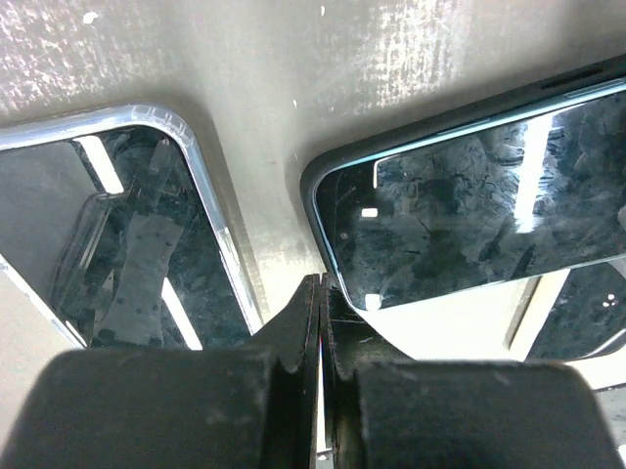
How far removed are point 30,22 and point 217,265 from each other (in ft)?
0.29

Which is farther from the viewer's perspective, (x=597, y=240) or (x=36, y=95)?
(x=597, y=240)

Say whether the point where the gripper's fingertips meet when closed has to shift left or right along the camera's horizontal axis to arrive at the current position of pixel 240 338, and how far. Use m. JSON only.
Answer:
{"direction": "left", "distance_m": 0.036}

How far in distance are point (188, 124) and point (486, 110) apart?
96 millimetres

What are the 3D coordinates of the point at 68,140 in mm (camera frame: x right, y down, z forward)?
(-70, -27, 107)

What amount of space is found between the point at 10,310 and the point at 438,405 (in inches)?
7.15

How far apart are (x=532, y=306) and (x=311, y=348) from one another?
0.17 meters

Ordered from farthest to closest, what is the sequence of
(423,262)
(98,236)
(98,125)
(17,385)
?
(17,385) → (423,262) → (98,236) → (98,125)

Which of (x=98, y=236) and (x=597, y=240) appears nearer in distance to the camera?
(x=98, y=236)

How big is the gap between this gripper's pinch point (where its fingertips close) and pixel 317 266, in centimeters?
1.9

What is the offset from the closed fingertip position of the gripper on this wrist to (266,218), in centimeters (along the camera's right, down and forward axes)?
(-2.1, -2.6, -0.1)

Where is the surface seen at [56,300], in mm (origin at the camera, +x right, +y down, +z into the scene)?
(-97, 24, 140)

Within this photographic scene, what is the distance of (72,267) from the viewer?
0.13m

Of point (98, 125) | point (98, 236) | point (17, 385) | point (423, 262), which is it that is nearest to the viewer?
point (98, 125)

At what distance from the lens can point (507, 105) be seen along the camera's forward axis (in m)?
0.12

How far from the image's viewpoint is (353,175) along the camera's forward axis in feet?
0.42

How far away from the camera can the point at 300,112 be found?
0.13m

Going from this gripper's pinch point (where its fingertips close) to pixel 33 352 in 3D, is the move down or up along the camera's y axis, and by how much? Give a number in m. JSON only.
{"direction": "down", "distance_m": 0.033}

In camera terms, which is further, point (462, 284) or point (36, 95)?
point (462, 284)

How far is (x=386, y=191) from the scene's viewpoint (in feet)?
0.44

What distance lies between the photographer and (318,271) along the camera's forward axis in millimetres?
169

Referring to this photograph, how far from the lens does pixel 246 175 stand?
0.446ft

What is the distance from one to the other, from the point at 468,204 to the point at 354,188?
0.146 feet

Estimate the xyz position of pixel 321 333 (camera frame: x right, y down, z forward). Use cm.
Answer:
(0.1, 2.3, 9.0)

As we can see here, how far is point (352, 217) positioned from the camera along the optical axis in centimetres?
13.9

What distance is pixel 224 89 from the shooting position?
0.385 ft

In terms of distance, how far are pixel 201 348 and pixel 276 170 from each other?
9.0 centimetres
